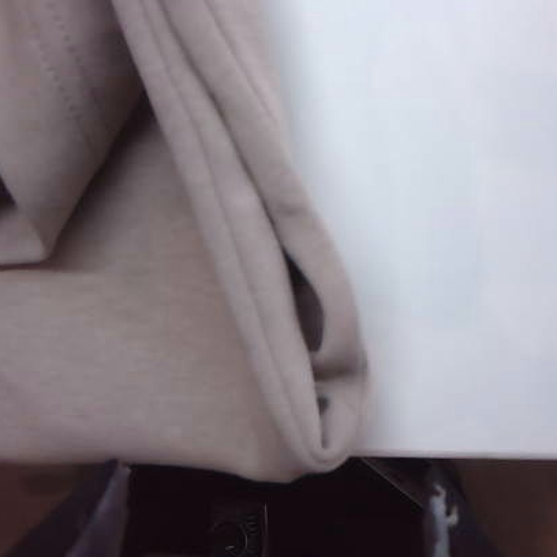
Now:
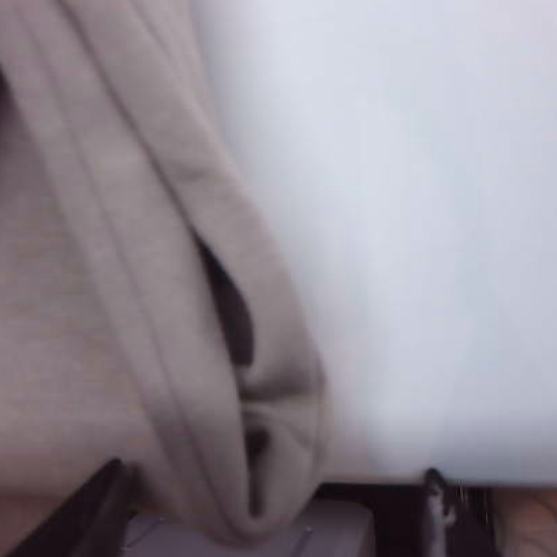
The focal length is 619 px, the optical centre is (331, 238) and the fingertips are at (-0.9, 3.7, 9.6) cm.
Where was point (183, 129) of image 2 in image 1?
[287, 181]
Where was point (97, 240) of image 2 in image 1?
[225, 252]
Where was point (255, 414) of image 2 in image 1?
[320, 386]
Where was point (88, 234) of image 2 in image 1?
[219, 247]
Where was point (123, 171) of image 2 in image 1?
[244, 208]
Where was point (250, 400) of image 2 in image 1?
[317, 375]
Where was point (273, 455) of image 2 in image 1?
[333, 414]
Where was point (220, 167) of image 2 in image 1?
[310, 206]
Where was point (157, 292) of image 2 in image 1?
[265, 290]
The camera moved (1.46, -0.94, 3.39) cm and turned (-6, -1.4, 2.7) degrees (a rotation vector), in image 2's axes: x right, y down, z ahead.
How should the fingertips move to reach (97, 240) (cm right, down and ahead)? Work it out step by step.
Same point in image 1: (225, 252)
Lens distortion: small
With the camera's turn undone = (225, 252) rotated by (6, 1.4, -2.7) degrees = (239, 192)
Disparity in x = 239 − 97 = 142 px
Pixels from centre = 239 − 331 = -92 px
Depth = (focal length × move right − pixels from centre × move ahead) ÷ disparity = (619 × 1.46 − (-92) × 3.39) ÷ 142 = (903.74 − (-311.88)) ÷ 142 = 1215.62 ÷ 142 = 8.6 cm
Right of the camera = (x − centre x) × depth ÷ focal length = (97 − 331) × 8.6 ÷ 619 = -3.3 cm
Down from the camera = (y − centre y) × depth ÷ focal length = (240 − 238) × 8.6 ÷ 619 = 0.0 cm
From the fingertips = (right, down, depth) − fingertips = (-3.3, 0.0, 8.6) − (-0.9, 3.7, 9.6) = (-2.4, -3.7, -1.0) cm
If I closed now, would that point be between the fingertips? no
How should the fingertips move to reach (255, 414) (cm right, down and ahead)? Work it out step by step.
Same point in image 1: (320, 386)
Lens distortion: small
With the camera's turn undone = (320, 386) rotated by (6, 1.4, -2.7) degrees = (341, 319)
Disparity in y = 319 − 414 = -95 px
Pixels from centre = 319 − 238 = 81 px
Depth = (focal length × move down − pixels from centre × move ahead) ÷ disparity = (619 × (-0.94) − 81 × 3.39) ÷ (-95) = (-581.86 − 274.59) ÷ (-95) = -856.45 ÷ (-95) = 9.0 cm
Right of the camera = (x − centre x) × depth ÷ focal length = (255 − 331) × 9.0 ÷ 619 = -1.1 cm
Down from the camera = (y − centre y) × depth ÷ focal length = (414 − 238) × 9.0 ÷ 619 = 2.6 cm
From the fingertips = (right, down, depth) − fingertips = (-1.1, 2.6, 9.0) − (-0.9, 3.7, 9.6) = (-0.2, -1.1, -0.6) cm
If I closed now, would that point be between the fingertips? maybe
